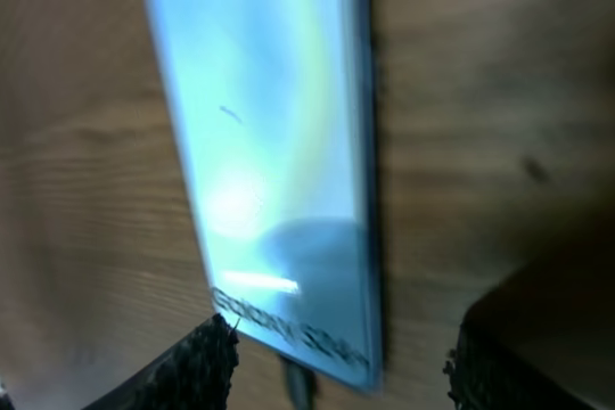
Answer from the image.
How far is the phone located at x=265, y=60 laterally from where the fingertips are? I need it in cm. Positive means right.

-2.1

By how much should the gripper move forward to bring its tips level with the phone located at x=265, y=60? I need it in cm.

2.8

